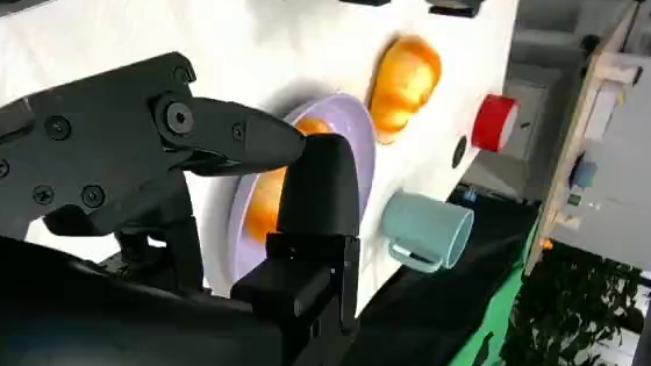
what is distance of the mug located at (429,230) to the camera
Roughly 21.5 inches.
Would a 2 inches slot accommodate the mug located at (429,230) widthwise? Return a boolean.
False
